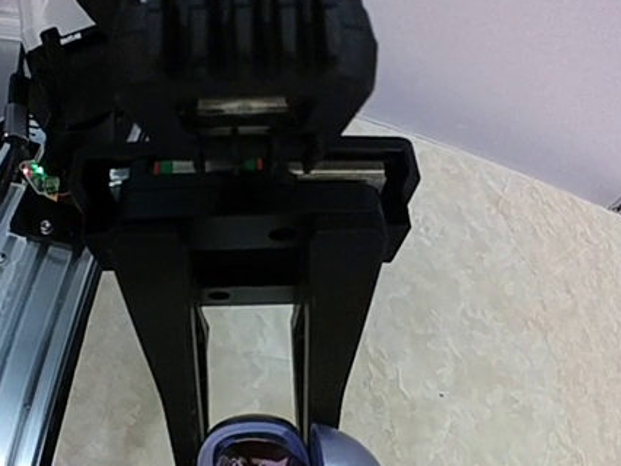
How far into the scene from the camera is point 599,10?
0.479 metres

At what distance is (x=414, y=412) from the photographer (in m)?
0.398

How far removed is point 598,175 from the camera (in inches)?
27.71

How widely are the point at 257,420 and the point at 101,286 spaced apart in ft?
1.004

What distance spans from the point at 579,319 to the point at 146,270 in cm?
55.3

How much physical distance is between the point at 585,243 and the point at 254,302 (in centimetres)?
58.6

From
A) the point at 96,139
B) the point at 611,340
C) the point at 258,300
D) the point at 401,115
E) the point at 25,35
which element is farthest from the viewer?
the point at 401,115

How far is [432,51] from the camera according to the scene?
565 millimetres

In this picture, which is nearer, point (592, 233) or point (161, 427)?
point (161, 427)

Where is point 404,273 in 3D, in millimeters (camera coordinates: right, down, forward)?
(91, 38, 475)

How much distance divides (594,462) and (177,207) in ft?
1.690

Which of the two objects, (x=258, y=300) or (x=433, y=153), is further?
(x=433, y=153)

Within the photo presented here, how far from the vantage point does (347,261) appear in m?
0.124

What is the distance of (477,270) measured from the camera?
1.677ft

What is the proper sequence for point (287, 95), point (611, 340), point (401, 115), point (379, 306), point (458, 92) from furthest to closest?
point (401, 115), point (458, 92), point (611, 340), point (379, 306), point (287, 95)

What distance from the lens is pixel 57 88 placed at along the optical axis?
303 mm

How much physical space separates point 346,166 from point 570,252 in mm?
554

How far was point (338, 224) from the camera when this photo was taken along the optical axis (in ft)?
0.405

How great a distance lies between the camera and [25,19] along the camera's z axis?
0.287m

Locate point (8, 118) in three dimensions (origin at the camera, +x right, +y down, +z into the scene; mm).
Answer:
(-201, -81, 286)

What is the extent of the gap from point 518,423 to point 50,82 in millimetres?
490

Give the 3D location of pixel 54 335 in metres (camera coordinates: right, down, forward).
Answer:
(-0.193, 0.076, 0.336)

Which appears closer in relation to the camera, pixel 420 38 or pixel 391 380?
pixel 391 380
